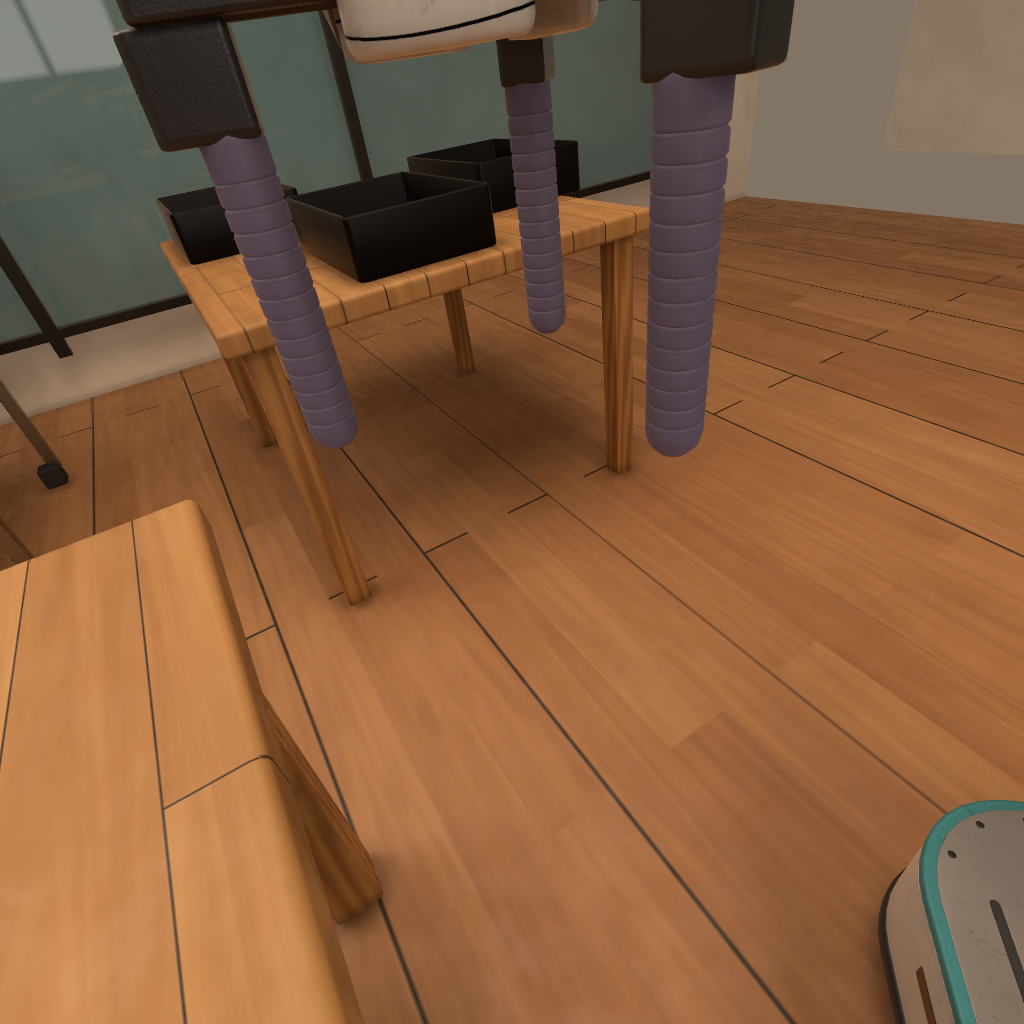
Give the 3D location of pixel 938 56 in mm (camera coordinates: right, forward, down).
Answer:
(3393, 4597, -3624)

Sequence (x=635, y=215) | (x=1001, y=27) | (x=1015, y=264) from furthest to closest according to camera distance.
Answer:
1. (x=1001, y=27)
2. (x=1015, y=264)
3. (x=635, y=215)

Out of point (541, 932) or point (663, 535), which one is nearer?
point (541, 932)

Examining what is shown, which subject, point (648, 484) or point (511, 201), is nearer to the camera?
point (511, 201)

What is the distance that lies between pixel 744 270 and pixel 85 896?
3.542 metres

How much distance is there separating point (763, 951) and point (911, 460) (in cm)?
139.5

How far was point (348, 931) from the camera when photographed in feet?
3.013

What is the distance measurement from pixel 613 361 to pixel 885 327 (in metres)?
1.530

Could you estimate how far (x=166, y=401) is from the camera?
2719mm

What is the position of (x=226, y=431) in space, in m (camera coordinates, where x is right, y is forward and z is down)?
(-1.179, 2.387, -0.333)

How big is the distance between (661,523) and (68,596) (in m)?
1.356

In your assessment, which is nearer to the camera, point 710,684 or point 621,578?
point 710,684

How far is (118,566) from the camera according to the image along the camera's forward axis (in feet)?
1.695

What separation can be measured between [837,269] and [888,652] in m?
2.518

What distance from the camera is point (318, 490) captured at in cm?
128.2

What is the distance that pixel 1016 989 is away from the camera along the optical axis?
22.78 inches

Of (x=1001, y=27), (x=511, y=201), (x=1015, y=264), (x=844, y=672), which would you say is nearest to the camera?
(x=844, y=672)

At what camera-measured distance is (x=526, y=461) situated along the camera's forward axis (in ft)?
6.313

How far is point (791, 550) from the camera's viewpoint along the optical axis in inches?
57.11

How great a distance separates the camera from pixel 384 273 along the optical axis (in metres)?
1.153

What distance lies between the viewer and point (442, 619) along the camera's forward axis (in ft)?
4.647

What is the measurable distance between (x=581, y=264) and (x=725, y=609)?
9.468ft

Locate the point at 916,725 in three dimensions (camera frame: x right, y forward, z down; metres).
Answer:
(0.744, 1.063, 0.393)
